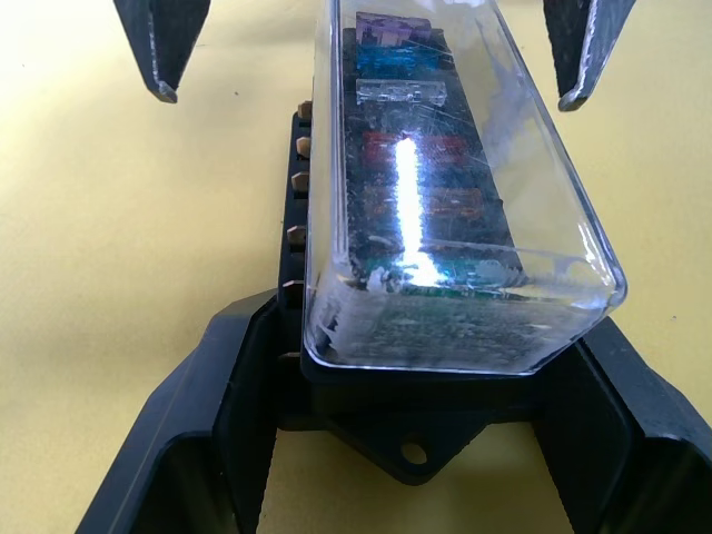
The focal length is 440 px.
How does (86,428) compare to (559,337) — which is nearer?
(559,337)

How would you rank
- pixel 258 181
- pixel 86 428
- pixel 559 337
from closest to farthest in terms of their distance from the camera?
pixel 559 337
pixel 86 428
pixel 258 181

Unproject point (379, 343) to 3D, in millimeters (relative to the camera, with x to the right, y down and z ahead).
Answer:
(3, 11, 63)

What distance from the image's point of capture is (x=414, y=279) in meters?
0.067

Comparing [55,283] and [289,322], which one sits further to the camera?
[55,283]

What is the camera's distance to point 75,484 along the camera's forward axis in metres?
0.089

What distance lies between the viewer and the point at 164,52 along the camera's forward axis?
84 millimetres

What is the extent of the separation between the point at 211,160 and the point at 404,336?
0.107 metres

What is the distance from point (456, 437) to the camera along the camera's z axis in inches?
3.07

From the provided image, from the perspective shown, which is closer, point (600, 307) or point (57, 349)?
point (600, 307)

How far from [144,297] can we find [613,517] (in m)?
0.110

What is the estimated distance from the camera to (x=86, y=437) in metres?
0.094

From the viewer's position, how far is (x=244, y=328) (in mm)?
71

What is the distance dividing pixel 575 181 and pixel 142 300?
103 mm

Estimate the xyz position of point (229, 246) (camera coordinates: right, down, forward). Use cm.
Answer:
(-3.6, -0.6, 12.3)

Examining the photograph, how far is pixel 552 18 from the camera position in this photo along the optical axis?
9.0 centimetres

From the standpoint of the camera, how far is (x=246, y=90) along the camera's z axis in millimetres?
166

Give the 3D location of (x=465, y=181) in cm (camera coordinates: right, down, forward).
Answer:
(1.7, -1.3, 7.0)

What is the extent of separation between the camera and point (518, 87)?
0.089 metres

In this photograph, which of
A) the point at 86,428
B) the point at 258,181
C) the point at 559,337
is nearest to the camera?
the point at 559,337
